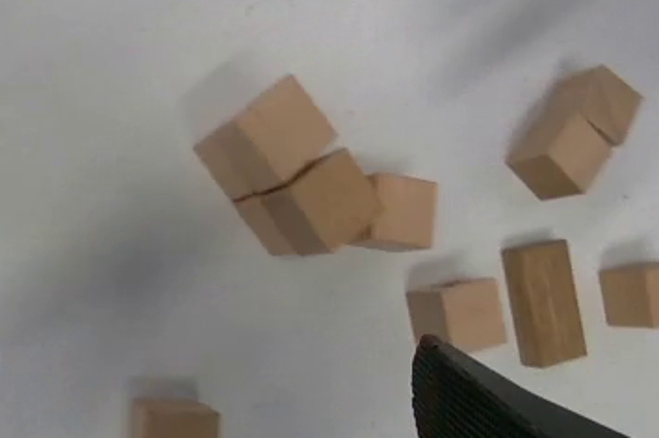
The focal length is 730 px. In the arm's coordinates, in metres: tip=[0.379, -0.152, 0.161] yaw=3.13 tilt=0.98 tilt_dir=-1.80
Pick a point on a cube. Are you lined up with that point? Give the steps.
Cube: at (645, 296)
Going straight down, the gripper lands at: (101, 323)
Gap right in the picture ≈ 0.264 m
Gap up in the picture ≈ 0.014 m
Picture right, in the arm's axes = (cos(yaw), sin(yaw)) = (cos(3.13), sin(3.13)) = (-1.000, 0.012)
Picture up, in the arm's axes = (-sin(yaw), cos(yaw)) = (-0.012, -1.000)
Move = gap right × picture right + gap up × picture up = 0.264 × (-1.000, 0.012) + 0.014 × (-0.012, -1.000) = (-0.264, -0.011) m
Target = tip + move = (0.379, -0.152) + (-0.264, -0.011) = (0.115, -0.163) m
Length of the move = √((-0.264)² + (-0.011)²) = 0.264 m
Lined up (within 0.02 m)? 0.264 ≥ 0.02, so no
